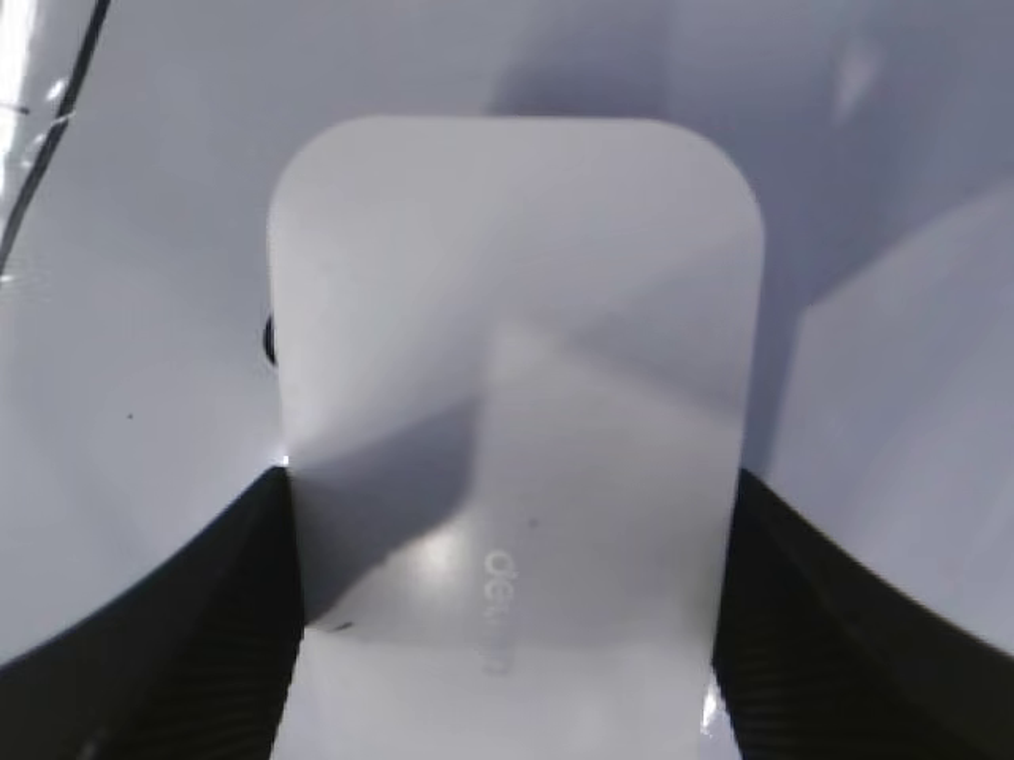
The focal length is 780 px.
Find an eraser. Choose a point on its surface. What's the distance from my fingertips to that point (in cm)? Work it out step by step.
Where the fingertips would meet: at (503, 514), depth ~ 12.1 cm
Eraser: at (517, 315), depth ~ 9.7 cm
Forward = object depth - fingertip depth = 9.7 - 12.1 = -2.4 cm
Right of the fingertips ~ 0.2 cm
Down from the fingertips ~ -3.0 cm
Total distance = sqrt(forward**2 + right**2 + down**2) = sqrt((-2.4)**2 + 0.2**2 + (-3.0)**2) = 3.8 cm
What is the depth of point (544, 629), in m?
0.111
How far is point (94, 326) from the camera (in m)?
0.181
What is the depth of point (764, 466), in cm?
18.0
